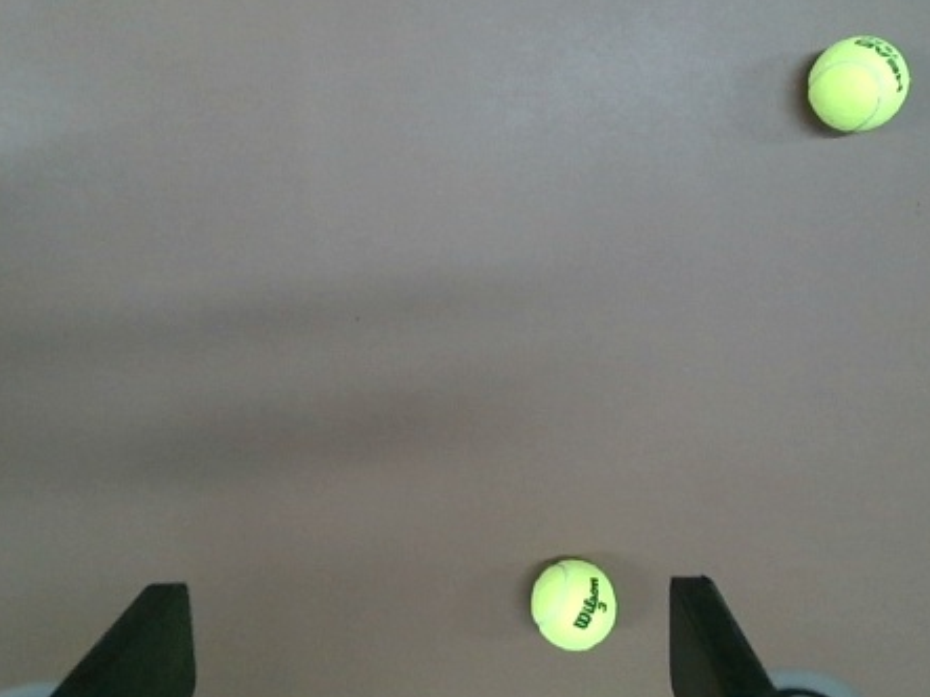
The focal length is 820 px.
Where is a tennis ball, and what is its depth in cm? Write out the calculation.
Location: (861, 76)
Endpoints: (826, 50), (891, 116)
Size in the image = sqrt((891 - 826)^2 + (116 - 50)^2) = 93 px
True size: about 6.6 cm
Distance from the camera = focal length * true size / size in the image = 820 * 6.6 / 93 = 58.2 cm
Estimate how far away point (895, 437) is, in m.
0.660
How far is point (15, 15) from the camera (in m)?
0.621
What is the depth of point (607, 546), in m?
0.680
